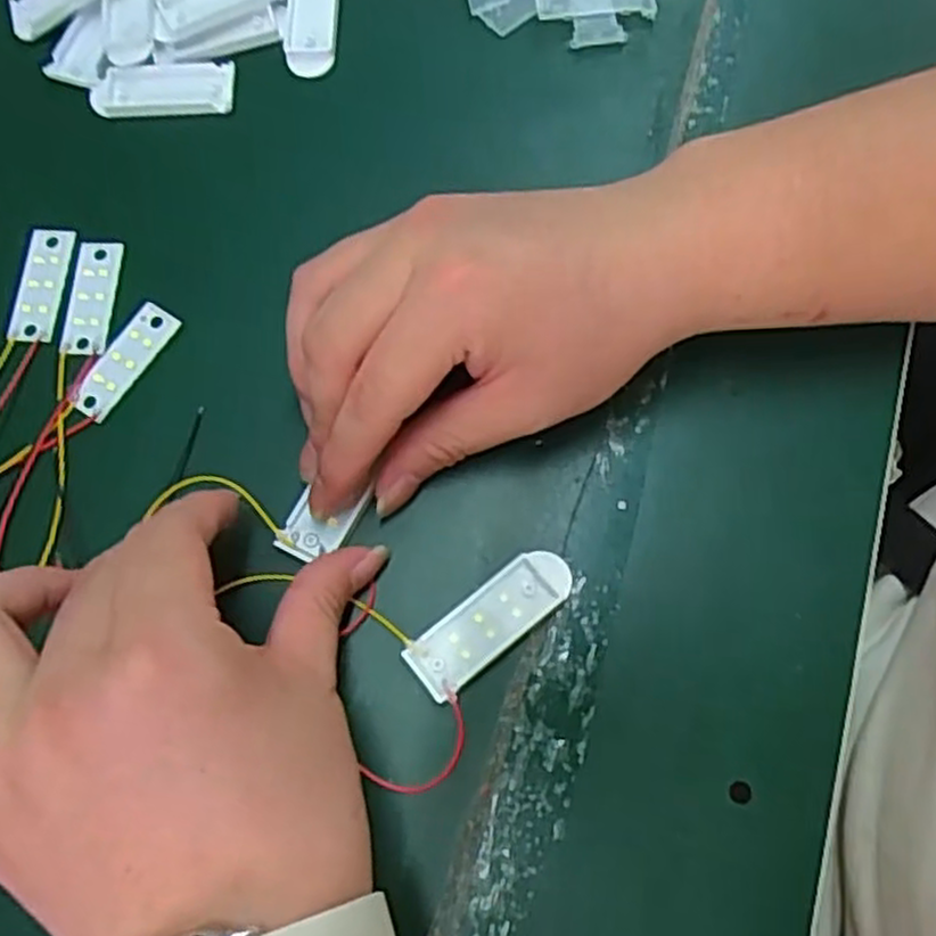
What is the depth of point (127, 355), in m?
0.303
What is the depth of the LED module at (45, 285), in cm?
31.7
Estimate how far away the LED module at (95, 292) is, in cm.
31.3
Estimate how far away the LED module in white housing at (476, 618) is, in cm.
27.0
